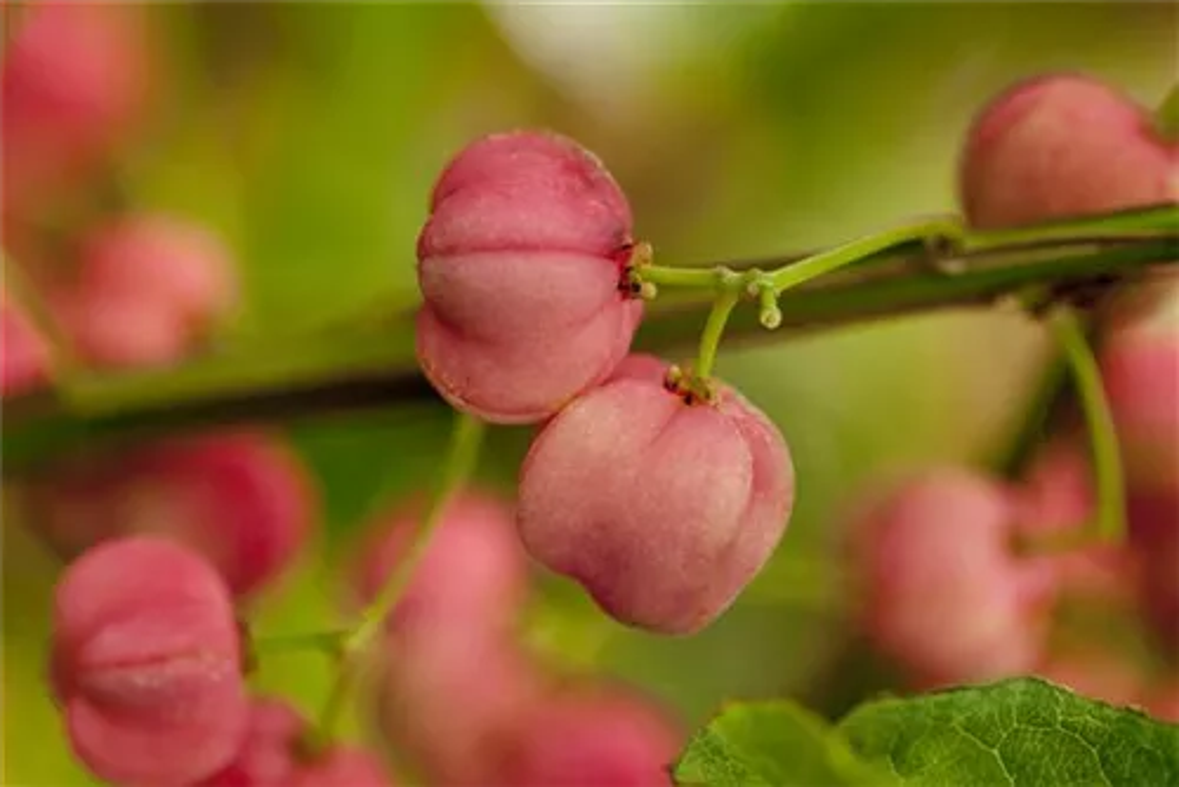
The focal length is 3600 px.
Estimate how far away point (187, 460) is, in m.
0.194
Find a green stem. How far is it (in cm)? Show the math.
Pixel: (402, 573)
Edges: (314, 743), (477, 420)
Span in the image = √((477 − 314)² + (743 − 420)²) = 362 px
True span ≈ 1.8 cm
Depth = focal length × true span ÷ span in the image = 3600 × 1.8 ÷ 362 = 17.9 cm
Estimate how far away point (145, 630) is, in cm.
16.9
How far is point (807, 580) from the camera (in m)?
0.233
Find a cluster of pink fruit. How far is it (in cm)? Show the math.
Pixel: (588, 392)
Edges: (460, 156), (720, 609)
Span in the image = √((720 − 460)² + (609 − 156)²) = 522 px
True span ≈ 2.2 cm
Depth = focal length × true span ÷ span in the image = 3600 × 2.2 ÷ 522 = 15.2 cm
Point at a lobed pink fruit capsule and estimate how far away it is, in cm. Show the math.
Pixel: (524, 276)
Edges: (508, 422), (538, 133)
Span in the image = √((538 − 508)² + (422 − 133)²) = 291 px
True span ≈ 1.2 cm
Depth = focal length × true span ÷ span in the image = 3600 × 1.2 ÷ 291 = 14.8 cm
